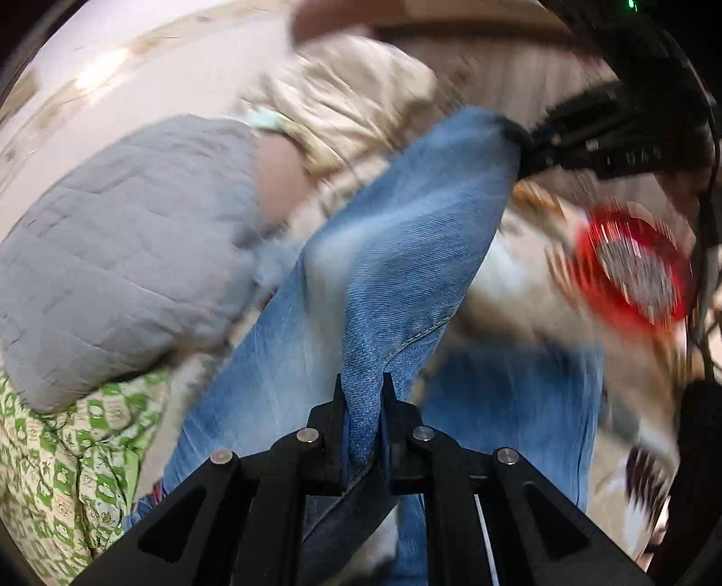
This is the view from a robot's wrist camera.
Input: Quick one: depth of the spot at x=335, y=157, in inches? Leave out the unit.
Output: 19.8
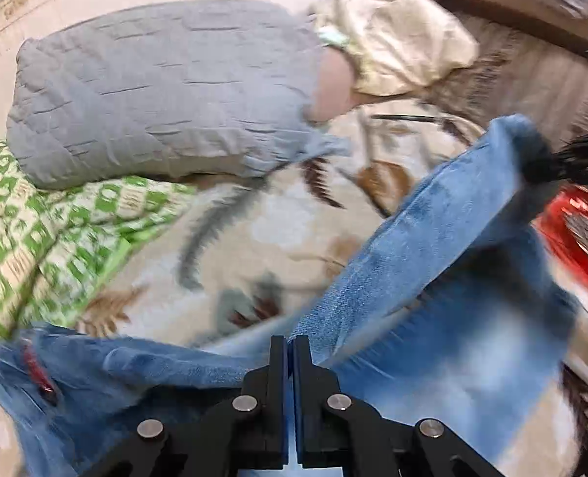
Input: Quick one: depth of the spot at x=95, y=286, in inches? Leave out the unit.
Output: 13.2
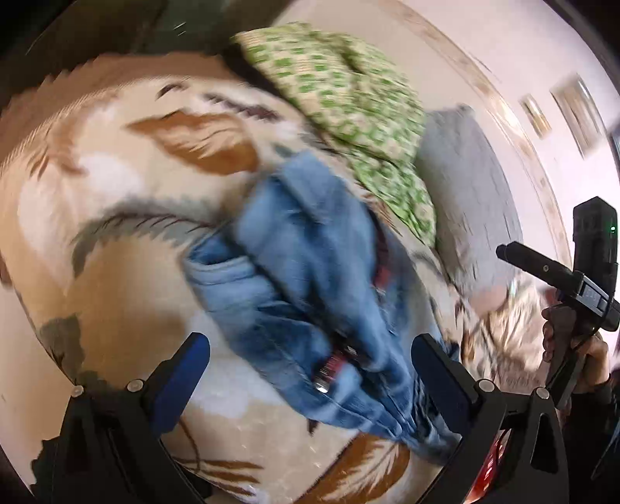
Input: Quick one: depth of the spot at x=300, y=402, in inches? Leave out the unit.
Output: 6.1
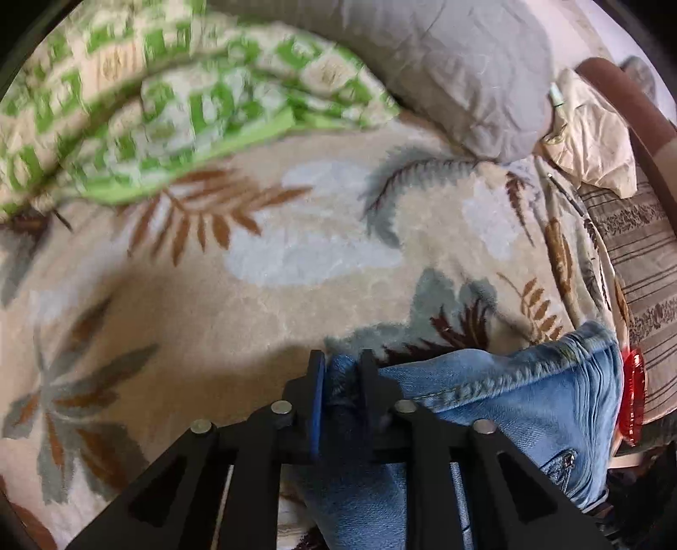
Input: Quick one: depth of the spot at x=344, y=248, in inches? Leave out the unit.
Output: 6.8
